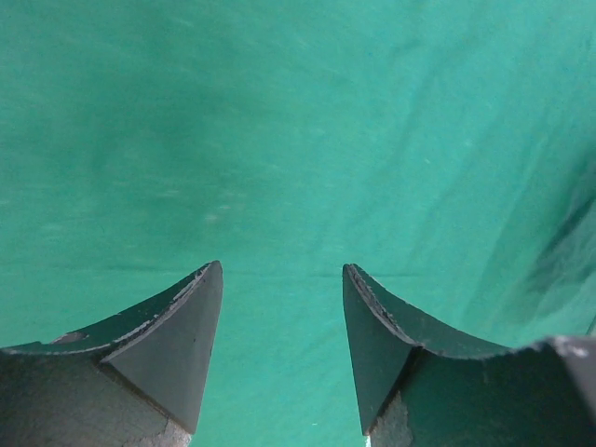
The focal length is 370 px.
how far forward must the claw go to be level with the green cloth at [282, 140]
110 millimeters
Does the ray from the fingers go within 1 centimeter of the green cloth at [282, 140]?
no
